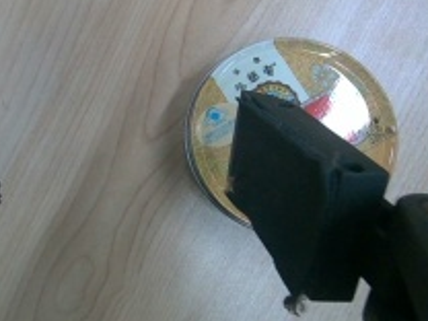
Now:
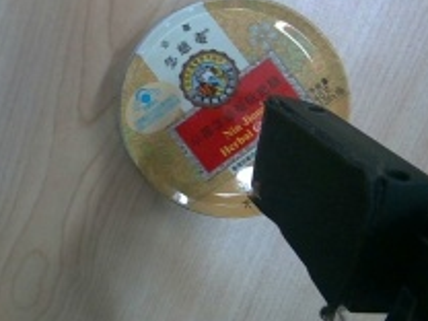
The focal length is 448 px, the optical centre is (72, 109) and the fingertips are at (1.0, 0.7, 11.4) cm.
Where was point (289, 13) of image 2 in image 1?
[347, 58]
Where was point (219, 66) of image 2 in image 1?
[282, 96]
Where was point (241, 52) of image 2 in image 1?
[303, 86]
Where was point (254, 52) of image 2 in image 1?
[314, 88]
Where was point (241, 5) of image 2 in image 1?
[306, 47]
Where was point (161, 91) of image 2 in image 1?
[229, 111]
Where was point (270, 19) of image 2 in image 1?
[330, 62]
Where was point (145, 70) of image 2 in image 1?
[216, 92]
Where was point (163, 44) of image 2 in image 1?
[235, 71]
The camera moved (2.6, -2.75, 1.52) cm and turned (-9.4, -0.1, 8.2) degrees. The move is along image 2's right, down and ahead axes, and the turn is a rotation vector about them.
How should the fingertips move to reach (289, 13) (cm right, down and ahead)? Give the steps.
Match in image 1: (347, 58)
Lens distortion: small
With the camera's turn undone = (347, 58) rotated by (9.4, 0.1, -8.2) degrees = (343, -60)
Shift in y = -60 − 13 = -73 px
Pixels from centre = -60 − 109 = -169 px
Depth = (focal length × move down − pixels from centre × move ahead) / shift = (448 × (-2.75) − (-169) × 1.52) / (-73) = (-1232 − (-256.88)) / (-73) = -975.12 / (-73) = 13.4 cm
Right of the camera = (x − centre x) × depth / focal length = (289 − 72) × 13.4 / 448 = 6.5 cm
Down from the camera = (y − centre y) × depth / focal length = (13 − 109) × 13.4 / 448 = -2.9 cm
From the fingertips = (right, down, depth) − fingertips = (6.5, -2.9, 13.4) − (1.0, 0.7, 11.4) = (5.5, -3.6, 2.0) cm
Between the fingers? no
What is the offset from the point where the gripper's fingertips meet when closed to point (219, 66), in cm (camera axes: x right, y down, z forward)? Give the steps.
Match in image 1: (282, 96)
Lens distortion: small
With the camera's turn undone = (282, 96) rotated by (9.4, 0.1, -8.2) degrees = (279, -9)
Shift in y = -9 − 66 = -75 px
Pixels from centre = -9 − 109 = -118 px
Depth = (focal length × move down − pixels from centre × move ahead) / shift = (448 × (-2.75) − (-118) × 1.52) / (-75) = (-1232 − (-179.36)) / (-75) = -1052.64 / (-75) = 14.0 cm
Right of the camera = (x − centre x) × depth / focal length = (219 − 72) × 14.0 / 448 = 4.6 cm
Down from the camera = (y − centre y) × depth / focal length = (66 − 109) × 14.0 / 448 = -1.3 cm
From the fingertips = (right, down, depth) − fingertips = (4.6, -1.3, 14.0) − (1.0, 0.7, 11.4) = (3.6, -2.0, 2.6) cm
Between the fingers? no
